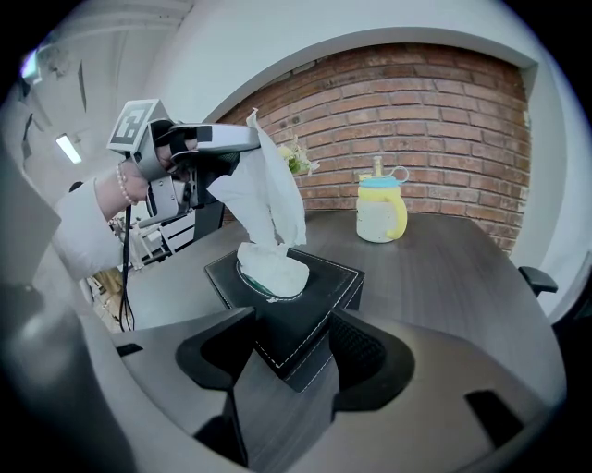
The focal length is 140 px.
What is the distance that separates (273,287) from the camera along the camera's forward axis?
5.32 inches

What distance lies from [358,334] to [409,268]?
0.902ft

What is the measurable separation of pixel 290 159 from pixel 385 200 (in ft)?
1.06

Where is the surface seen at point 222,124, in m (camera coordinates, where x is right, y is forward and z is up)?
(-0.079, 0.116, 0.126)

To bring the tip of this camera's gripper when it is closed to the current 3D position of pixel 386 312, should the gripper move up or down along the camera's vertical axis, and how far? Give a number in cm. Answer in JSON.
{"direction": "down", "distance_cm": 6.0}

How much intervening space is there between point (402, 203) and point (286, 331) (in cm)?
30.9

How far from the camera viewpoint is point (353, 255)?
32.1cm

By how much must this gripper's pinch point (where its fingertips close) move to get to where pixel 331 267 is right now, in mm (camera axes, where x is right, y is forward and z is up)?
(49, 49, 21)

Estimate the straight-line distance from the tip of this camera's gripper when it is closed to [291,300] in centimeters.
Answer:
1.7

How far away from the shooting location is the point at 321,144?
529 millimetres

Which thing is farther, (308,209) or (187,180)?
(308,209)

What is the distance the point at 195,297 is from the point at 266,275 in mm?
275

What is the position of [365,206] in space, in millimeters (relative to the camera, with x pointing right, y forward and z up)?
(177, 319, 82)

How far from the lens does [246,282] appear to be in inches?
6.20

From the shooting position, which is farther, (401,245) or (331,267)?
(401,245)

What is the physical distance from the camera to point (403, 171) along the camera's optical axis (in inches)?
16.58

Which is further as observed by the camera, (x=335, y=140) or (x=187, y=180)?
(x=335, y=140)

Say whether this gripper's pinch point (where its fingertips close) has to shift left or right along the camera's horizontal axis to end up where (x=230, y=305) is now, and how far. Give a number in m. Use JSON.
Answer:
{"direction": "left", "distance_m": 0.062}

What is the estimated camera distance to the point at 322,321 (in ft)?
0.36

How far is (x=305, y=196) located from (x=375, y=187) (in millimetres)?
436

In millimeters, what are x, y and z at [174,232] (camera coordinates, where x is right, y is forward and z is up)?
(-1048, 991, 62)

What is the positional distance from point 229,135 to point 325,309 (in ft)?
0.66

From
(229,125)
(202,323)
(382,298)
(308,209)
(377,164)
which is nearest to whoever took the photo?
(202,323)

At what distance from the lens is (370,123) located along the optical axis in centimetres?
39.6

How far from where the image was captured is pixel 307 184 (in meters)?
0.66

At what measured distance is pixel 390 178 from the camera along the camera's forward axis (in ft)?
0.89

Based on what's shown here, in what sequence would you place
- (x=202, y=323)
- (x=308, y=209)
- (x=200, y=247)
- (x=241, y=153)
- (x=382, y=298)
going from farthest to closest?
(x=308, y=209)
(x=200, y=247)
(x=382, y=298)
(x=241, y=153)
(x=202, y=323)
